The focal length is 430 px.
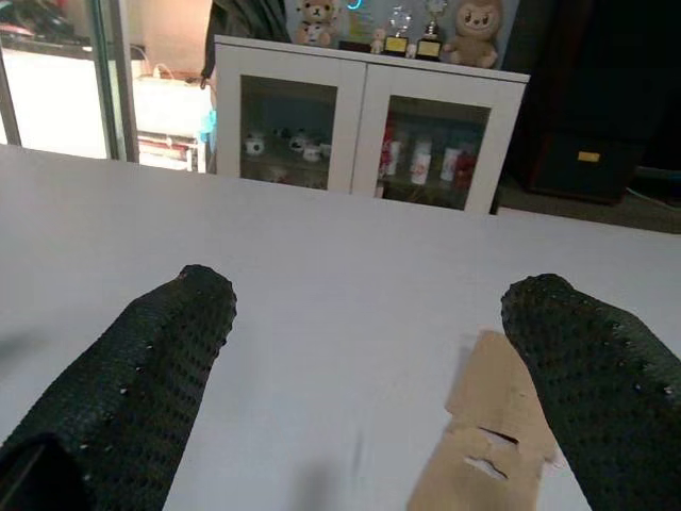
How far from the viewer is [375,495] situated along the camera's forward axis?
8.03 inches

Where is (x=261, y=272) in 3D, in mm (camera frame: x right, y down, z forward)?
(-68, 18, 380)

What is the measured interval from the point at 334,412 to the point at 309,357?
49 mm

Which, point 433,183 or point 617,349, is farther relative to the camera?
point 433,183

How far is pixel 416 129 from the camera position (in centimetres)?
100.2

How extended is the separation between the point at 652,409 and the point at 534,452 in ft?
0.657

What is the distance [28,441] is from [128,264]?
1.134ft

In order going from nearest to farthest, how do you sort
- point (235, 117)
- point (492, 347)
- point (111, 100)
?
1. point (492, 347)
2. point (235, 117)
3. point (111, 100)

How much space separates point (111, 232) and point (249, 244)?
0.438 feet

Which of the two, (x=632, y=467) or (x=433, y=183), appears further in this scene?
(x=433, y=183)

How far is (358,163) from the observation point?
102.5cm

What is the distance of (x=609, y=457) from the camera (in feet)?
0.230

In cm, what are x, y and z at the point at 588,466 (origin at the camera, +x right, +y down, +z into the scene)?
(4.4, 3.8, 7.5)

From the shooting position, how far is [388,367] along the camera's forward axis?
28.6 centimetres

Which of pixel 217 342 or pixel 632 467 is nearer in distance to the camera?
pixel 632 467

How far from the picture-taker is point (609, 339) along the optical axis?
7.1 centimetres

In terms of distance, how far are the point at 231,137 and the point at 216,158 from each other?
6.6cm

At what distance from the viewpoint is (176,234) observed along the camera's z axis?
0.428 meters

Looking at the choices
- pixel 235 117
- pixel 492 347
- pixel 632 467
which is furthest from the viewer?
pixel 235 117

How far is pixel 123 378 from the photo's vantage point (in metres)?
0.061

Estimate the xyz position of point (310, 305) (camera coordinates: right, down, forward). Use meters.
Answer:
(-0.022, 0.043, 0.342)

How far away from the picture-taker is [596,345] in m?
0.074

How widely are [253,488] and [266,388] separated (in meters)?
0.064
